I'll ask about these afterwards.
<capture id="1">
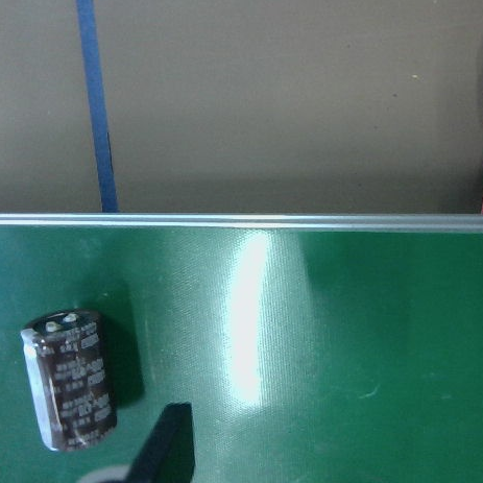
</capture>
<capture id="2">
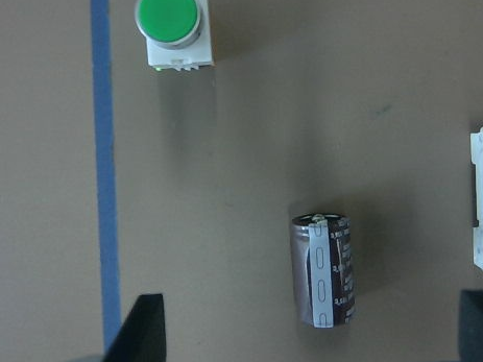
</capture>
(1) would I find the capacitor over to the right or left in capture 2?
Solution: right
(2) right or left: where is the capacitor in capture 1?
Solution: left
